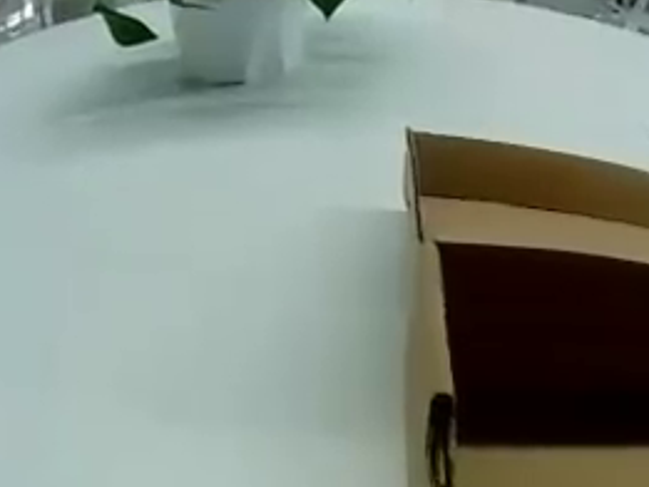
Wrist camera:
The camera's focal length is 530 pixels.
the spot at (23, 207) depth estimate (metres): 0.397
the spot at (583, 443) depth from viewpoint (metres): 0.200
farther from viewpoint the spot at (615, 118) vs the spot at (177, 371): spot at (615, 118)
